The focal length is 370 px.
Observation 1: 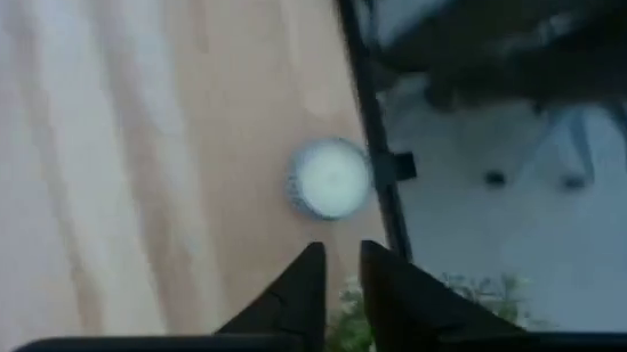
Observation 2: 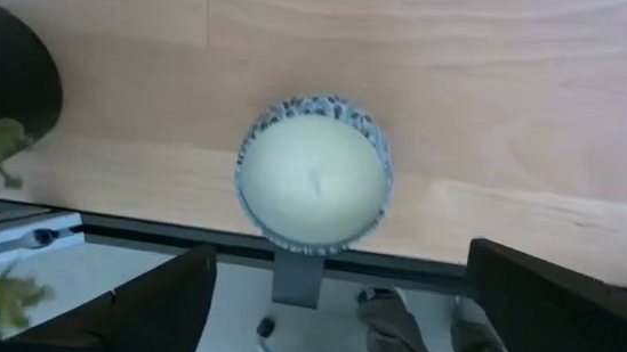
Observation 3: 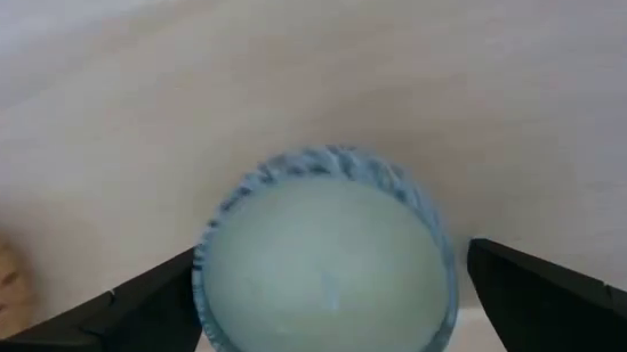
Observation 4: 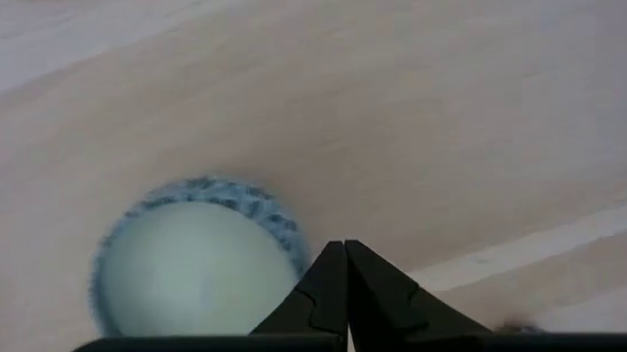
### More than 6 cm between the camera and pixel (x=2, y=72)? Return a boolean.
True

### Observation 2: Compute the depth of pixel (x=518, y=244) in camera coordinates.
18.3 cm.

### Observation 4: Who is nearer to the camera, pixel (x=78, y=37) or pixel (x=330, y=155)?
Pixel (x=78, y=37).

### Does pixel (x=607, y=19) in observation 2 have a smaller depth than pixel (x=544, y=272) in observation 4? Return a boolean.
True

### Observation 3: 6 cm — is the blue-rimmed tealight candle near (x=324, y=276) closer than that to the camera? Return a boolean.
False

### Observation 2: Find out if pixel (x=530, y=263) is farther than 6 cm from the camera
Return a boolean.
True

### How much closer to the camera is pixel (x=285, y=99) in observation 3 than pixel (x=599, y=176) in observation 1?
27.9 cm.

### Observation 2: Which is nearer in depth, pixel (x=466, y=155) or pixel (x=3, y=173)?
Pixel (x=466, y=155).

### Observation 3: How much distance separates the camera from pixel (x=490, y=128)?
9.9 cm.

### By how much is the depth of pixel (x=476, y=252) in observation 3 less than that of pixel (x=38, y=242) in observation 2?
8.7 cm.

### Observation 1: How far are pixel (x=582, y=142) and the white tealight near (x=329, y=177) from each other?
27.7 cm.

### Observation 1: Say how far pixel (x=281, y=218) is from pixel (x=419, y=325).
22.7 cm.

